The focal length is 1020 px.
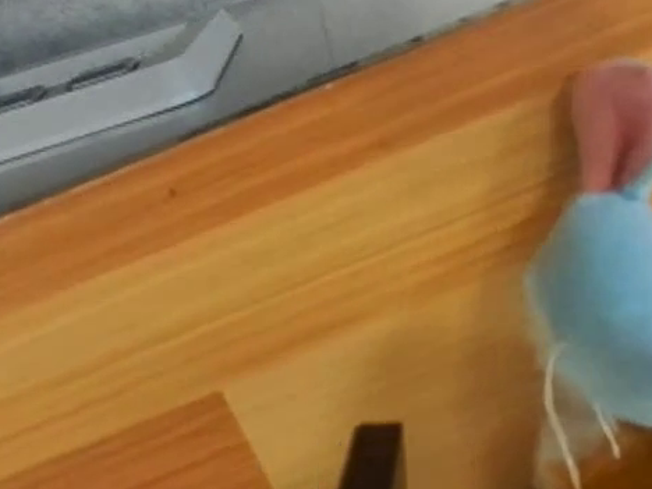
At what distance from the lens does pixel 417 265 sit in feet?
0.643

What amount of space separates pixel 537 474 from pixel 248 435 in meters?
0.058

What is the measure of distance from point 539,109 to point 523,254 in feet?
0.091

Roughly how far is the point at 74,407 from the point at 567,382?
94mm

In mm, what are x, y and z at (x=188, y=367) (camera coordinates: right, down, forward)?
(-26, 24, 202)

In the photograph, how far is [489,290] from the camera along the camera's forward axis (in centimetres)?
19.7

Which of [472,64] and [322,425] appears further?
[322,425]

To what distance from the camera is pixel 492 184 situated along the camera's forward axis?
0.191 meters

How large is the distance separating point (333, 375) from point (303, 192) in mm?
37

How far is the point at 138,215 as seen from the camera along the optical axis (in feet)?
0.638

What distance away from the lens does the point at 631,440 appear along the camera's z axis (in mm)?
175

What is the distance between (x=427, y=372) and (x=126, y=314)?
0.188 feet

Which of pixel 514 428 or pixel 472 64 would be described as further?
pixel 514 428

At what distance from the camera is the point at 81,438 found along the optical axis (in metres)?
0.206

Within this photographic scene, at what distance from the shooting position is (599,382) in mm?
169

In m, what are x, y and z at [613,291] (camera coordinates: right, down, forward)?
(0.048, 0.008, 0.166)

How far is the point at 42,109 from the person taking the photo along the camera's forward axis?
307 mm

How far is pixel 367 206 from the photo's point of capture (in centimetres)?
19.3

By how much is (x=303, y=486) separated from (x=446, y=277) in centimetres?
5.3

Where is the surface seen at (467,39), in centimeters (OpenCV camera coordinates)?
(2.5, -3.6, 18.4)
